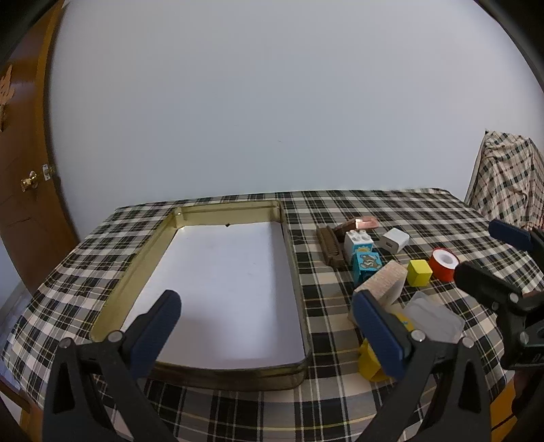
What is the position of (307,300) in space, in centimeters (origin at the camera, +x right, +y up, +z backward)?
(4.7, -7.6, -22.1)

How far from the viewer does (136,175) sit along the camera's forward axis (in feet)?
1.63

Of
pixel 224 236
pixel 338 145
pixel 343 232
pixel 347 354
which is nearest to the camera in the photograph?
pixel 347 354

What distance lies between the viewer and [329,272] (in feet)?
0.85

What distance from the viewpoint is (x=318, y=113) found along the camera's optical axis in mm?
435

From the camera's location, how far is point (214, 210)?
0.37 metres

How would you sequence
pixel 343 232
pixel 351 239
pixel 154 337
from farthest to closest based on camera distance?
pixel 343 232, pixel 351 239, pixel 154 337

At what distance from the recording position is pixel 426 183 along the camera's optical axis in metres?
0.52

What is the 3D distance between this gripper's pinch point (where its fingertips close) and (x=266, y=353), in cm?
8.4

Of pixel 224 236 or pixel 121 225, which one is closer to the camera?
pixel 224 236

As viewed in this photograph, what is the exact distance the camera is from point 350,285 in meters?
0.23

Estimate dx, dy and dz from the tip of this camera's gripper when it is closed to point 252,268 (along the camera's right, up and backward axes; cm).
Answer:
(-1.7, -1.2, -13.8)

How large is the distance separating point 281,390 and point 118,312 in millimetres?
184

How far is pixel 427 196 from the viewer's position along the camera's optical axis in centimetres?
49.4

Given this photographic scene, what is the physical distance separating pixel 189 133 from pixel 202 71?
16.4cm

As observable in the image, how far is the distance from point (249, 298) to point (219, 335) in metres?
0.06

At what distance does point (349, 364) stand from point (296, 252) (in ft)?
0.59

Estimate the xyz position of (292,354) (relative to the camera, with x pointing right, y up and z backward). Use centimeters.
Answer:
(2.4, -11.0, -16.4)

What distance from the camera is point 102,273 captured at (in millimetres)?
267

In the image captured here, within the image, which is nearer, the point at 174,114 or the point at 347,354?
the point at 347,354

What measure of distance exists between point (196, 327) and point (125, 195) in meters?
0.53

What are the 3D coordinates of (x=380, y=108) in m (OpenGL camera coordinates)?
(0.304, 0.327, -0.417)

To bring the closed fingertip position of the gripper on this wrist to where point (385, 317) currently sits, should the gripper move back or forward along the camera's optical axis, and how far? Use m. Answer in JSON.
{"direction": "back", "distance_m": 0.058}

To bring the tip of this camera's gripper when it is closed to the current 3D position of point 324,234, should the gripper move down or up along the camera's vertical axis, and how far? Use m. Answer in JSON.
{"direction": "up", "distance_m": 0.032}

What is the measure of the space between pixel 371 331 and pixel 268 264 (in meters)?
0.20

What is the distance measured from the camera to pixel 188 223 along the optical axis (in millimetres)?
375

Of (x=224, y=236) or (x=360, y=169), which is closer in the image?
(x=224, y=236)
